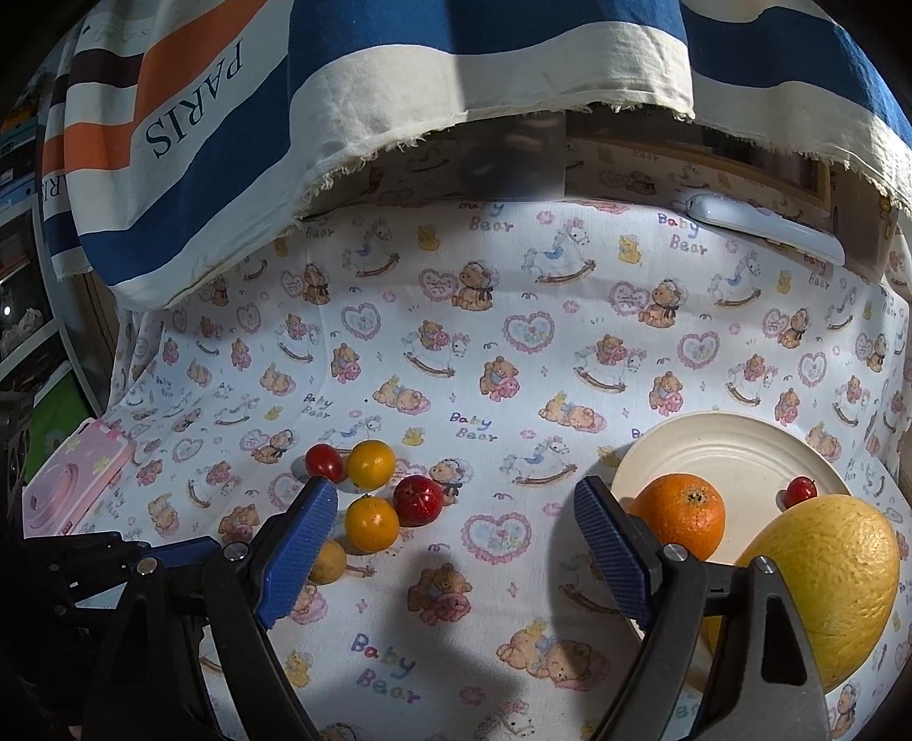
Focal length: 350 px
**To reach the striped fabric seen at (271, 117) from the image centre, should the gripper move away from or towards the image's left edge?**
towards

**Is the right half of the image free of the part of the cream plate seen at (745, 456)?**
no

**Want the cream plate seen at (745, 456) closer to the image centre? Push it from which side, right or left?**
right

